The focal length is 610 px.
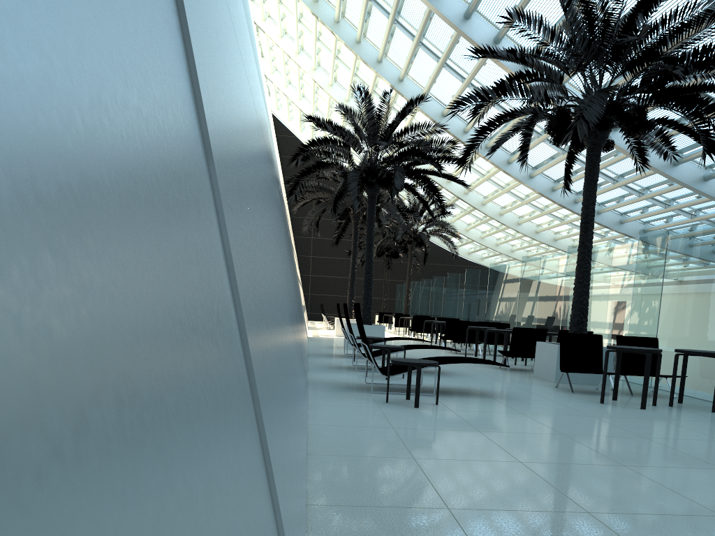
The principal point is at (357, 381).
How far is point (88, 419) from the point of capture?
569 mm

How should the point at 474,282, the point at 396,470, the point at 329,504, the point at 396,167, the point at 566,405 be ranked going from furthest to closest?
the point at 474,282 > the point at 396,167 > the point at 566,405 > the point at 396,470 > the point at 329,504

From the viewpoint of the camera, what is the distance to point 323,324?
106ft

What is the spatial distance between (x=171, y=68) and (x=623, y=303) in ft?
38.0

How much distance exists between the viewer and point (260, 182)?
461 centimetres

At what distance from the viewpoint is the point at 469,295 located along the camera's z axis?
848 inches

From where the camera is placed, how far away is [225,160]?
2165 mm

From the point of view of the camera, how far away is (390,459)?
4483 mm

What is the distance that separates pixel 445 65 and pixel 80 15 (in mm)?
20098

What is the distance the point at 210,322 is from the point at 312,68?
94.4 feet

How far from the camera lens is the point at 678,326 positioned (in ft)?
32.3

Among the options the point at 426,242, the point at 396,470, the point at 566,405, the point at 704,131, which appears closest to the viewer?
the point at 396,470

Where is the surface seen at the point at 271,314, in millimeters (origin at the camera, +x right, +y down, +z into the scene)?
(-458, -358, 3261)

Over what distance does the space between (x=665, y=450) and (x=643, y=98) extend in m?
7.03

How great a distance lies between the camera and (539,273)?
52.2 feet

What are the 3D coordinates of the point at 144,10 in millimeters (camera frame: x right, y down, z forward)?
(-424, -737, 1210)

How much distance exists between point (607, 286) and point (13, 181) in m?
13.0

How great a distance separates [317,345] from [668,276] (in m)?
9.08

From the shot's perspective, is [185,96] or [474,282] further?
[474,282]

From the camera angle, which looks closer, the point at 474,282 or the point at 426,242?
the point at 474,282

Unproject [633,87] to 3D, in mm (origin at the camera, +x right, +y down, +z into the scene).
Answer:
(4861, -5171, 10715)

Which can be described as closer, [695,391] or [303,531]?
[303,531]

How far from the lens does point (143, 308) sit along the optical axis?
2.71ft
